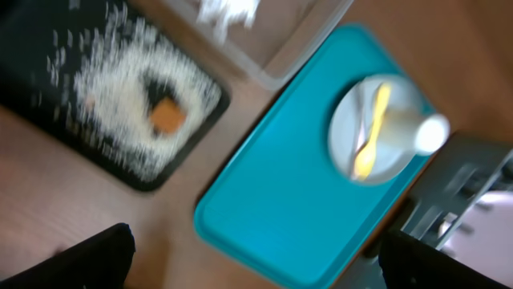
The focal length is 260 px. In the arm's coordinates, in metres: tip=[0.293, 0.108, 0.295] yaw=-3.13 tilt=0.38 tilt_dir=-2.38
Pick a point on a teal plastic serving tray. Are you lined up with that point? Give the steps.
Teal plastic serving tray: pixel (285, 216)
Spot straight below the gripper: (199, 127)
Offset right in the picture ≈ 0.140 m
Offset up in the picture ≈ -0.158 m
Picture right, in the arm's axes = (cos(yaw), sin(yaw)) = (cos(-3.13), sin(-3.13)) = (-1.000, -0.012)
Picture up, in the arm's axes = (-sin(yaw), cos(yaw)) = (0.012, -1.000)
Move = offset right × picture right + offset up × picture up = 0.140 × (-1.000, -0.012) + (-0.158) × (0.012, -1.000) = (-0.142, 0.156) m
New position = tip + move = (0.293, 0.108) + (-0.142, 0.156) = (0.151, 0.264) m
Distance to move = √((-0.142)² + 0.156²) = 0.211 m
Lined up (within 0.02 m)? 0.211 ≥ 0.02, so no
